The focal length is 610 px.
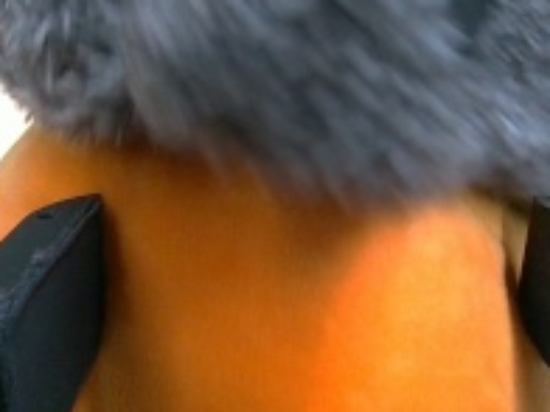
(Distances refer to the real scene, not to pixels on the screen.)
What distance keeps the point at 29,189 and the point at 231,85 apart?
46 mm

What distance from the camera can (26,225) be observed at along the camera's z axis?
8.3 cm

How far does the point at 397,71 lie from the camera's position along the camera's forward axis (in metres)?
0.07

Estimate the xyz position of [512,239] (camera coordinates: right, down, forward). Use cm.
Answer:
(3.6, 0.5, 9.4)

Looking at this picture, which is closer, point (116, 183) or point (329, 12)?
point (329, 12)

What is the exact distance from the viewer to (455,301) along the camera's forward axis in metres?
0.08

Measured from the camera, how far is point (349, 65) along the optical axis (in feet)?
0.23

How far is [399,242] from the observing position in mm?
79

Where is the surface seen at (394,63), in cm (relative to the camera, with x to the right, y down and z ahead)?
(1.4, -1.7, 7.3)

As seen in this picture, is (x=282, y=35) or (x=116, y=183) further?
(x=116, y=183)

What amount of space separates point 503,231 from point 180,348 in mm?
51

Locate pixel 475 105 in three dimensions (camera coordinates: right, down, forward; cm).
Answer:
(2.9, -1.5, 8.9)

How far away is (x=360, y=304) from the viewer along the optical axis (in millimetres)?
79

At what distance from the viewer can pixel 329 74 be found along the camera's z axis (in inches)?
2.80

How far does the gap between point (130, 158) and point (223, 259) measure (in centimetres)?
2.0

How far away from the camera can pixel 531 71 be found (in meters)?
0.10

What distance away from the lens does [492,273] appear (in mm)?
88

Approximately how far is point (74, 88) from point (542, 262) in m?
0.07

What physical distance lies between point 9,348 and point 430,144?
0.184ft

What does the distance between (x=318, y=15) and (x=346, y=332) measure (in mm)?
39

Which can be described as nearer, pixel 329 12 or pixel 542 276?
pixel 329 12
